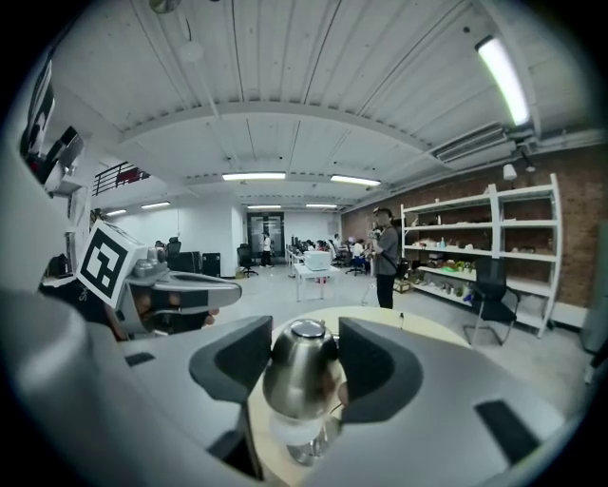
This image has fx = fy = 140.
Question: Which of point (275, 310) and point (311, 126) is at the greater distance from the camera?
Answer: Point (275, 310)

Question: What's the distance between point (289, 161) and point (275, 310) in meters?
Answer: 2.89 m

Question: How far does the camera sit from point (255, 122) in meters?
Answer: 1.51 m

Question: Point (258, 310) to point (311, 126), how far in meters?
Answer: 3.04 m

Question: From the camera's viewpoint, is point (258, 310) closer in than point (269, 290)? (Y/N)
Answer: Y

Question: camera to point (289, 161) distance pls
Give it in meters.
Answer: 2.67 m

